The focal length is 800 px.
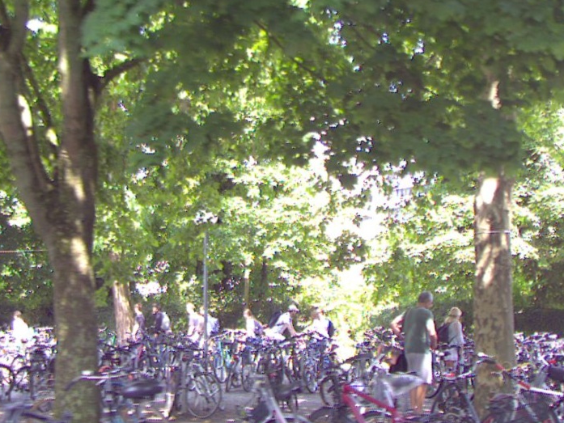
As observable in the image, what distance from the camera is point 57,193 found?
726 centimetres

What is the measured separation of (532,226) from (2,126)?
19543mm

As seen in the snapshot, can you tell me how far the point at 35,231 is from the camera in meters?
7.13

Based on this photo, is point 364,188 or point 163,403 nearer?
point 163,403

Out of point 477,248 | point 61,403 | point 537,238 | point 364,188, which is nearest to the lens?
point 61,403

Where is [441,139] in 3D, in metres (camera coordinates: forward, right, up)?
(5.75, 1.06, 0.45)

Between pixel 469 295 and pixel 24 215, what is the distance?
5.83m

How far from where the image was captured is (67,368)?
23.1ft

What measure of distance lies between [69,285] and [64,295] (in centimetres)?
10

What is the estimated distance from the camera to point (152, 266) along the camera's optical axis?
4019 cm

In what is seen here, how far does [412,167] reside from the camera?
582 cm

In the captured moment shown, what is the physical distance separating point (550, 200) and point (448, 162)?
19.2 metres

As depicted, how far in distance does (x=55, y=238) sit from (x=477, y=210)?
551 cm

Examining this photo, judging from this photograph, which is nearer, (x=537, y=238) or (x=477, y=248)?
(x=477, y=248)

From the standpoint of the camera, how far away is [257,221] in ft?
87.0

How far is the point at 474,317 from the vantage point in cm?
1032

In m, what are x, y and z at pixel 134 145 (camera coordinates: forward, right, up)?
(4.87, -0.91, 0.39)

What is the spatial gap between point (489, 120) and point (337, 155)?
287cm

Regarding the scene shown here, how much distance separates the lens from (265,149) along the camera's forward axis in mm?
8329

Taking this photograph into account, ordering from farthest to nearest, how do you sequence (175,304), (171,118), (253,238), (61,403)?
(175,304) → (253,238) → (61,403) → (171,118)

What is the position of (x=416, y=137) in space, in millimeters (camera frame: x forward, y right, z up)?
(5340, 826, 436)

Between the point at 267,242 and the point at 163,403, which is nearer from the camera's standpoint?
the point at 163,403

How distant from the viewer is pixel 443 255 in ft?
93.6
